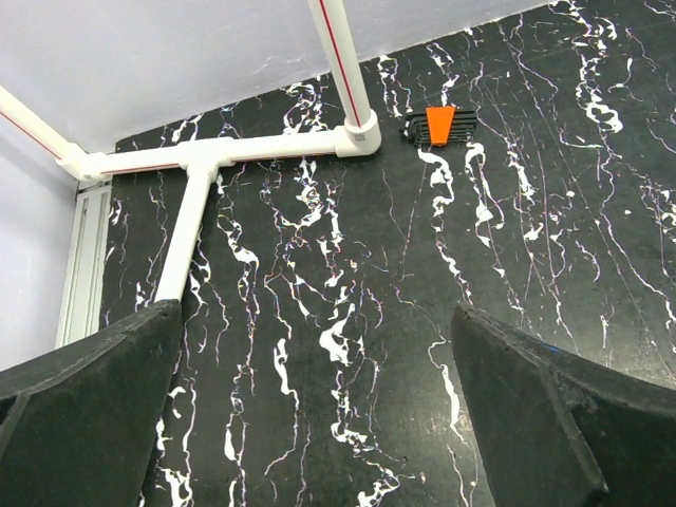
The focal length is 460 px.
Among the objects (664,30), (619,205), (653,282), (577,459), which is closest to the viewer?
(577,459)

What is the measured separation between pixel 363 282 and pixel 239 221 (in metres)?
0.163

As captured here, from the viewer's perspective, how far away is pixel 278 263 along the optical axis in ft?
1.543

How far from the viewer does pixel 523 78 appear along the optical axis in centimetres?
50.4

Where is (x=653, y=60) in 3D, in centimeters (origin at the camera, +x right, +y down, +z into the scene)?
(32.3, -19.7, 47.6)

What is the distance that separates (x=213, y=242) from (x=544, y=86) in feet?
1.293

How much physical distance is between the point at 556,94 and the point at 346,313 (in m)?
0.318

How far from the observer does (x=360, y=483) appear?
0.363 meters

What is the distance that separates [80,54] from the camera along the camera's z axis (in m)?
0.506

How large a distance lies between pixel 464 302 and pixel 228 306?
229 millimetres

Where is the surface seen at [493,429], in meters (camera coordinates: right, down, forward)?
(0.039, 0.044, 0.114)

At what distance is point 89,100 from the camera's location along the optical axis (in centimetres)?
55.8

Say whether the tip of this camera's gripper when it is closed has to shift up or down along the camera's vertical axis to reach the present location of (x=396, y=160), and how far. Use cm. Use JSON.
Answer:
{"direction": "up", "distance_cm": 11.9}

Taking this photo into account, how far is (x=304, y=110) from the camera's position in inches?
21.99

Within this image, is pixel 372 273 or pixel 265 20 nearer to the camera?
pixel 372 273

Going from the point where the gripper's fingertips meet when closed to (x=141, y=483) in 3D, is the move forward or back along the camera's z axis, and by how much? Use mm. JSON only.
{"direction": "back", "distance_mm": 31}

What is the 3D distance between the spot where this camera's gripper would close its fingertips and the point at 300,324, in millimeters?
292

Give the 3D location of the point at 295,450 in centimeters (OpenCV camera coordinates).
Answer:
(-3.7, 16.8, 38.5)

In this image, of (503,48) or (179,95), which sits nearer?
(503,48)

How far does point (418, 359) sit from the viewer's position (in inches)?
15.59

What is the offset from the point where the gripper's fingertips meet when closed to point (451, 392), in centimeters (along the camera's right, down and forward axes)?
(10.1, 9.5, 22.9)

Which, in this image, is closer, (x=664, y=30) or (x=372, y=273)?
(x=372, y=273)

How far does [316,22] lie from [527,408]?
0.353 metres

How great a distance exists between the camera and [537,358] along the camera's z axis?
0.314 ft

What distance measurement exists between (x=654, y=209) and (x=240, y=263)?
1.284 feet

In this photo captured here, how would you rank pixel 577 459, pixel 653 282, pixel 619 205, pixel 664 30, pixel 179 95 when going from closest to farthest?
pixel 577 459 < pixel 653 282 < pixel 619 205 < pixel 664 30 < pixel 179 95

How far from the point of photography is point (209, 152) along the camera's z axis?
1.737 ft
